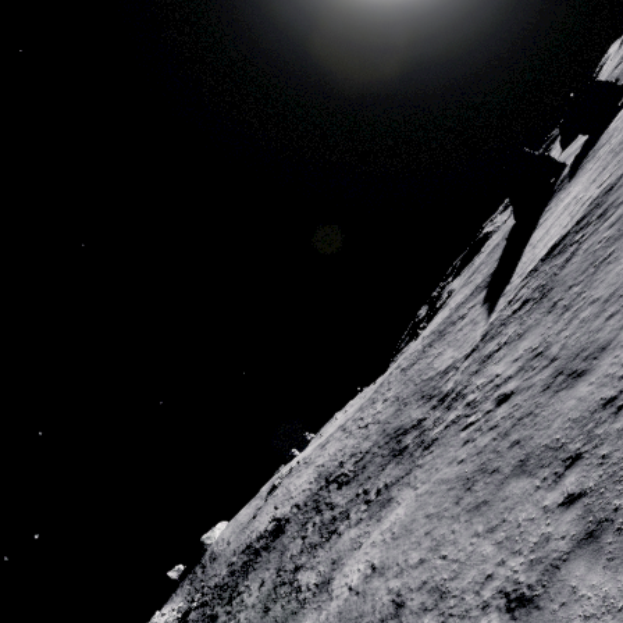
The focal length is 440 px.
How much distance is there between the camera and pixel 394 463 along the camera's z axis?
955 inches

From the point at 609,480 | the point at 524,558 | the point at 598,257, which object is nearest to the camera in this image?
the point at 609,480

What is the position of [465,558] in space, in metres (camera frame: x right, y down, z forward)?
(3.49, 5.62, 9.88)

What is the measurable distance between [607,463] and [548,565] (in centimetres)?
193

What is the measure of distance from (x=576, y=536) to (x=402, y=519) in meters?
10.0

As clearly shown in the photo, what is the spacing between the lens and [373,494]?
23829 mm

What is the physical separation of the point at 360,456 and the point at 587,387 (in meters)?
24.8

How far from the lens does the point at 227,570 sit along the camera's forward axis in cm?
4616

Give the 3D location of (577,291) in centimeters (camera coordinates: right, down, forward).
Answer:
(934, -66, 1556)

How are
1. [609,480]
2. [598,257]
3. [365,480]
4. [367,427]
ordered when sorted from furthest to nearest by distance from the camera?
[367,427], [365,480], [598,257], [609,480]

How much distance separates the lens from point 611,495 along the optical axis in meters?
6.69

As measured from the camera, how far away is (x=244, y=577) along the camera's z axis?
125 ft

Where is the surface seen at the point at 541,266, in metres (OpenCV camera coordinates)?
(12.38, -2.36, 23.91)

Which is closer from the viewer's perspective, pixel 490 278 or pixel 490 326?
pixel 490 326

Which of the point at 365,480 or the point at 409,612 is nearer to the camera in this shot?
the point at 409,612

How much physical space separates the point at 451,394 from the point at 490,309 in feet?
31.2

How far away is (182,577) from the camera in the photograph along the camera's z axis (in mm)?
65692

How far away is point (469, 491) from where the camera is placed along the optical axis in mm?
12259

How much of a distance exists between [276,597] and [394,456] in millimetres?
10911

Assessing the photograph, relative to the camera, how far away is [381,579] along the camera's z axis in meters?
13.7

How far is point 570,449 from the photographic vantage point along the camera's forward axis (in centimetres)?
886

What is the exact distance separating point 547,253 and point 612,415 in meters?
18.9

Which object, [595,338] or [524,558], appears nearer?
[524,558]
